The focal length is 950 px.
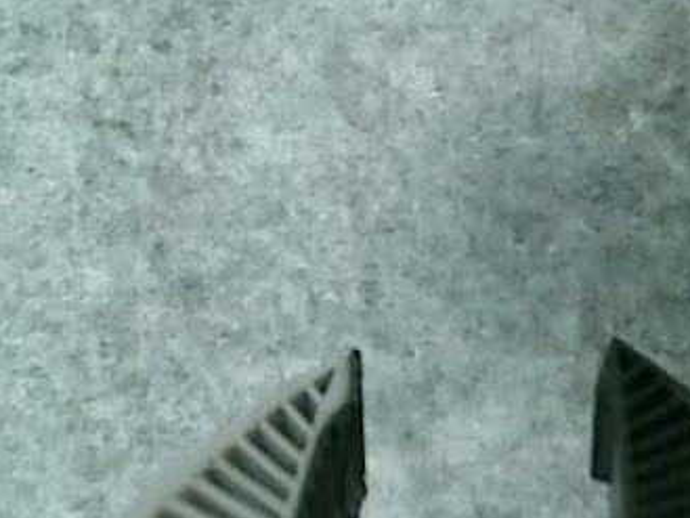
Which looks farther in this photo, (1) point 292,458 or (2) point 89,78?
(2) point 89,78

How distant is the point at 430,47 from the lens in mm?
150

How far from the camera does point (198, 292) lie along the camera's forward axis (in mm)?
159

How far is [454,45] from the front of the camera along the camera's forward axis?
149 millimetres

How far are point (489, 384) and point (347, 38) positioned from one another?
2.35 inches

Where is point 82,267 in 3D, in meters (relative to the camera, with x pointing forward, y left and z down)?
(0.163, 0.043, 0.001)

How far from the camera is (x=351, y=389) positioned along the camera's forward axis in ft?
0.401

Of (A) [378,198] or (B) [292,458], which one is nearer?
(B) [292,458]

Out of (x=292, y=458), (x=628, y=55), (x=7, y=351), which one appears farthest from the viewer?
(x=7, y=351)

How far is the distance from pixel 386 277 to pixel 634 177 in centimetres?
4.2

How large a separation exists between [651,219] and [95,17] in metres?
0.096

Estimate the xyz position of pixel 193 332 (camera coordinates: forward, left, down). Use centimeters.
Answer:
(15.9, 2.4, 1.2)

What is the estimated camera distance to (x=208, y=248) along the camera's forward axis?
0.519 ft

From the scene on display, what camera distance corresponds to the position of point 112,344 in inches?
6.39

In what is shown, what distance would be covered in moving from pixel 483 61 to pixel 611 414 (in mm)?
63

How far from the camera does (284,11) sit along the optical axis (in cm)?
15.5

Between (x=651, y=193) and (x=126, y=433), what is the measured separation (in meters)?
0.093

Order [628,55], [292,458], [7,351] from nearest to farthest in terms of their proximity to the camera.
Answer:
[292,458] < [628,55] < [7,351]

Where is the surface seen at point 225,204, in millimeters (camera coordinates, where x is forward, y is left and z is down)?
(158, 19, -9)

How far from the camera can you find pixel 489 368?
0.149 metres

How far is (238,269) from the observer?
15.7 centimetres

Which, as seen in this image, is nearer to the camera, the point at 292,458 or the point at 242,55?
the point at 292,458

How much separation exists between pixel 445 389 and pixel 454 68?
5.1 cm
